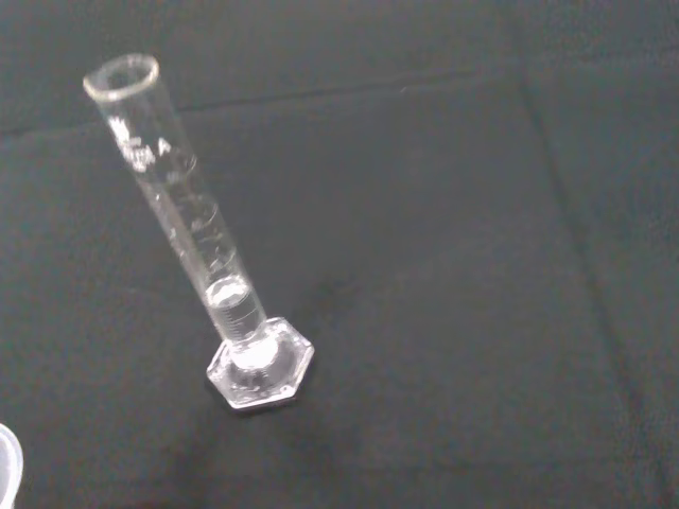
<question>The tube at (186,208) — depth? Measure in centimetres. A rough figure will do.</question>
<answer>Depth: 28 cm.</answer>
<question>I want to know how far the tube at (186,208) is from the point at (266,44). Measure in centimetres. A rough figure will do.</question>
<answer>About 41 cm, straight-line.</answer>
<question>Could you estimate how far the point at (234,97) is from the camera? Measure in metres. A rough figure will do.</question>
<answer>Looks like 0.59 m.</answer>
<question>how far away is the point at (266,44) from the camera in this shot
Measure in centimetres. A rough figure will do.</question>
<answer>Depth: 64 cm.</answer>
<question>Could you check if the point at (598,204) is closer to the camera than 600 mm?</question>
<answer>yes</answer>
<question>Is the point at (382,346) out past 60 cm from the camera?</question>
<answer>no</answer>
